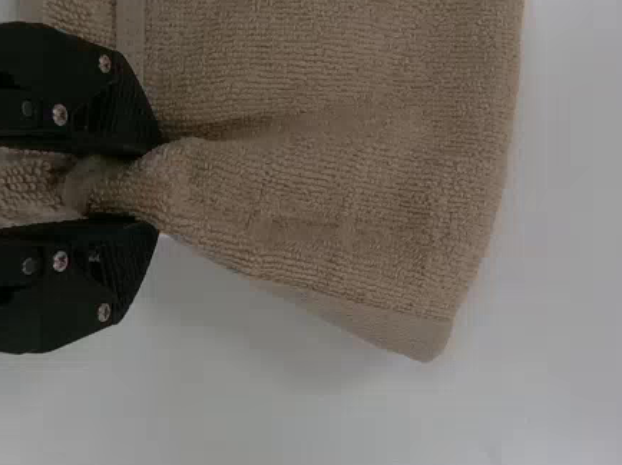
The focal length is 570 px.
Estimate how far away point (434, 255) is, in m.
0.20
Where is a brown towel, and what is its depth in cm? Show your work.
Location: (310, 3)
Endpoints: (22, 5), (511, 110)
Span in pixels = √((511 − 22)² + (110 − 5)²) = 500 px
Actual span ≈ 18.5 cm
Depth = focal length × actual span ÷ span in pixels = 570 × 18.5 ÷ 500 = 21.1 cm
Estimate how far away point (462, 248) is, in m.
0.20
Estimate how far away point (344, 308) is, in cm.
19.5
